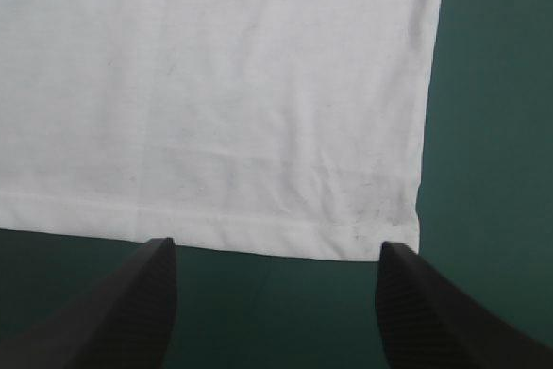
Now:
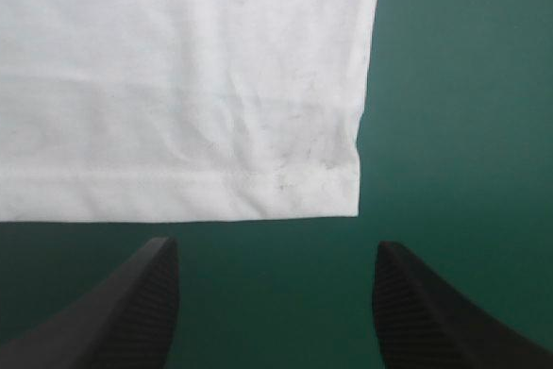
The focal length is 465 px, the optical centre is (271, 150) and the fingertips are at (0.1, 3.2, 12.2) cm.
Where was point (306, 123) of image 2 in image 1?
[375, 189]
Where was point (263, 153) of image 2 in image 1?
[343, 210]
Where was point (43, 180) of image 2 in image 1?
[196, 219]
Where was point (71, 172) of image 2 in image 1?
[213, 214]
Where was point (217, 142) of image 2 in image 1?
[310, 200]
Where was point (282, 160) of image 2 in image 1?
[357, 216]
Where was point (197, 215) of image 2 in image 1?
[294, 252]
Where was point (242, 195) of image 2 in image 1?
[327, 240]
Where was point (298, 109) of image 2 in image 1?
[369, 179]
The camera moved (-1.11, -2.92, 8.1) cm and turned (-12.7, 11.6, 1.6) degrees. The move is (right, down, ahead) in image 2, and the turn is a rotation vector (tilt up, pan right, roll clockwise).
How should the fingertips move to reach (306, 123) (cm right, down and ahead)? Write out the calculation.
Match in image 1: (375, 189)
Lens distortion: small
Without the rotation = (375, 189) rotated by (12.7, -11.6, -1.6) degrees = (279, 84)
Parallax in y = 84 - 123 = -39 px
Pixels from centre = 84 - 150 = -66 px
Depth = (focal length * move down - pixels from centre * move ahead) / parallax = (465 * (-2.92) - (-66) * 8.1) / (-39) = (-1357.8 - (-534.6)) / (-39) = -823.2 / (-39) = 21.1 cm
Right of the camera = (x - centre x) * depth / focal length = (306 - 271) * 21.1 / 465 = 1.6 cm
Down from the camera = (y - centre y) * depth / focal length = (123 - 150) * 21.1 / 465 = -1.2 cm
From the fingertips = (right, down, depth) - fingertips = (1.6, -1.2, 21.1) - (0.1, 3.2, 12.2) = (1.5, -4.4, 8.9) cm
Between the fingers? no
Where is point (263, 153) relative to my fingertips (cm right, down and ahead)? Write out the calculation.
Match in image 1: (343, 210)
Lens distortion: small
Without the rotation = (343, 210) rotated by (12.7, -11.6, -1.6) degrees = (248, 105)
Parallax in y = 105 - 153 = -48 px
Pixels from centre = 105 - 150 = -45 px
Depth = (focal length * move down - pixels from centre * move ahead) / parallax = (465 * (-2.92) - (-45) * 8.1) / (-48) = (-1357.8 - (-364.5)) / (-48) = -993.3 / (-48) = 20.7 cm
Right of the camera = (x - centre x) * depth / focal length = (263 - 271) * 20.7 / 465 = -0.4 cm
Down from the camera = (y - centre y) * depth / focal length = (153 - 150) * 20.7 / 465 = 0.1 cm
From the fingertips = (right, down, depth) - fingertips = (-0.4, 0.1, 20.7) - (0.1, 3.2, 12.2) = (-0.5, -3.1, 8.5) cm
Between the fingers? no
